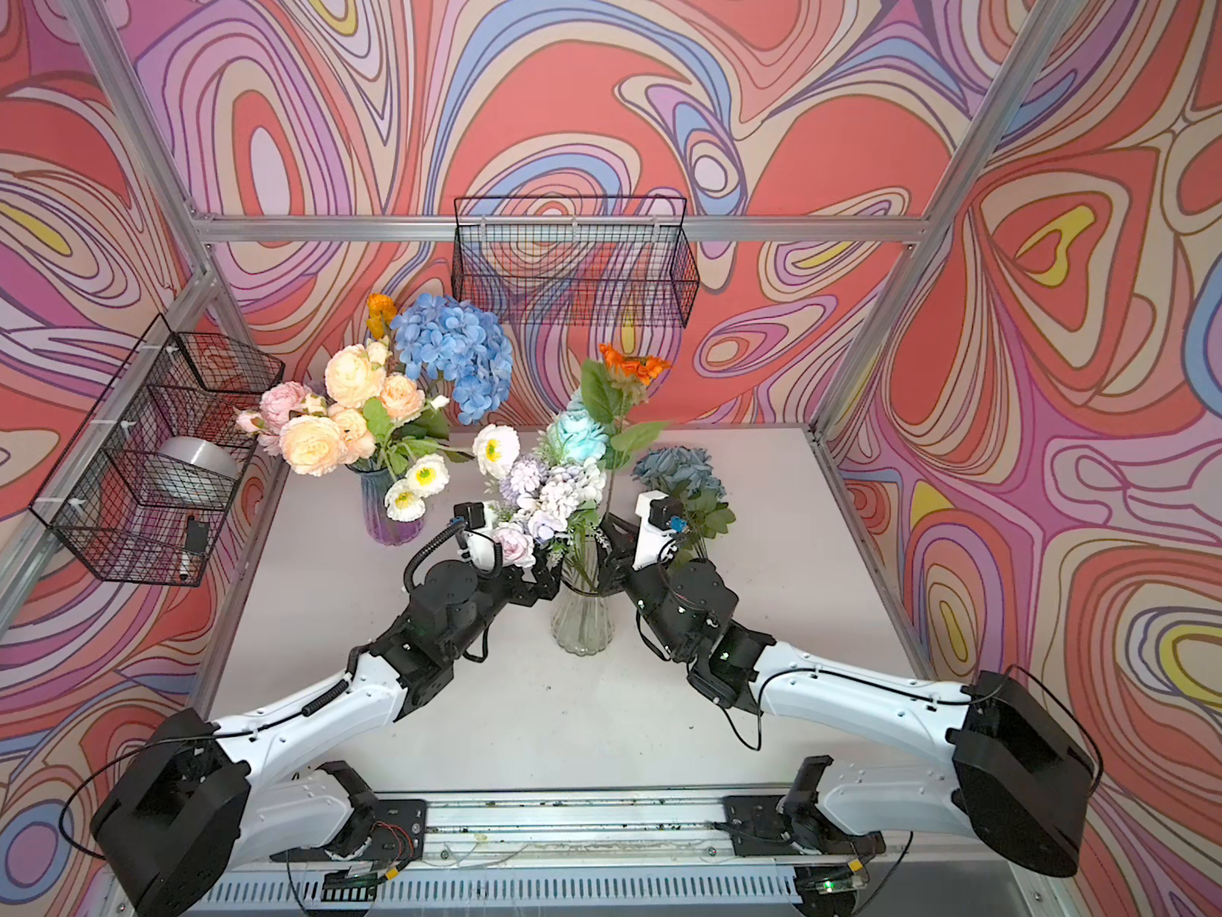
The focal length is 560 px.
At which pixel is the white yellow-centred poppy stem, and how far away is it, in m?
(496, 448), 0.620 m
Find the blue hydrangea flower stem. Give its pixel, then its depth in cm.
(459, 343), 71.8 cm
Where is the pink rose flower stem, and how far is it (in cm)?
(276, 402), 70.7 cm
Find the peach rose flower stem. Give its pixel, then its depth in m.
(403, 397), 0.739 m
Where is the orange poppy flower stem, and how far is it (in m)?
(380, 308), 0.812 m
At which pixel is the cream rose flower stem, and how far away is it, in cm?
(354, 376), 69.5 cm
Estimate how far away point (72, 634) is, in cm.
68.3
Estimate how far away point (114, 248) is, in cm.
76.3
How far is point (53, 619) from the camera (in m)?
0.657
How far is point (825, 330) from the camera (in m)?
1.114
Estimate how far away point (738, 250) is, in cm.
99.7
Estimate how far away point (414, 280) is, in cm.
102.0
